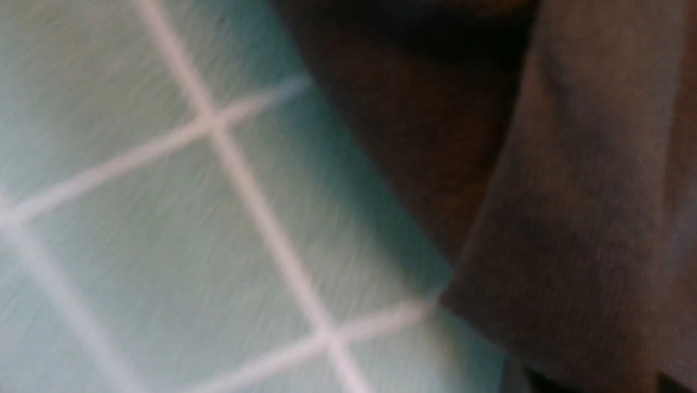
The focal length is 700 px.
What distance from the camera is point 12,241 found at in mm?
126

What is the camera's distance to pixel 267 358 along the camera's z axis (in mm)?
135

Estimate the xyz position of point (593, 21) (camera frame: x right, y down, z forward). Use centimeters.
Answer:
(3.6, -2.6, 10.8)

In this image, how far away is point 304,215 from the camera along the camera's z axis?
0.418 ft

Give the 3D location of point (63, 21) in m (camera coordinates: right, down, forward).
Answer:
(-0.048, -0.029, 0.116)

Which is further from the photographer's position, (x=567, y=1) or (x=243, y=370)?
(x=243, y=370)

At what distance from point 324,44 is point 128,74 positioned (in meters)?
0.03

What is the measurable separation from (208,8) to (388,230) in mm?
50

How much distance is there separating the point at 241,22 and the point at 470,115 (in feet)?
0.14

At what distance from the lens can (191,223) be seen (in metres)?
0.13

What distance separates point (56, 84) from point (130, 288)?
39 mm

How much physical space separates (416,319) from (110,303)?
0.191ft

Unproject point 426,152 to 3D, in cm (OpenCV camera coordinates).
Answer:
(1.3, -0.7, 11.7)

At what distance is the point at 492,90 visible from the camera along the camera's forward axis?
0.381 feet

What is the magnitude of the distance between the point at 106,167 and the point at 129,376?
0.04 m

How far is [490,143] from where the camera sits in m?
0.12

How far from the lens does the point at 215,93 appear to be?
0.396 ft

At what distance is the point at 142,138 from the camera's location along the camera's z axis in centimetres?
12.2

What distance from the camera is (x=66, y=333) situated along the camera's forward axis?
0.13 m
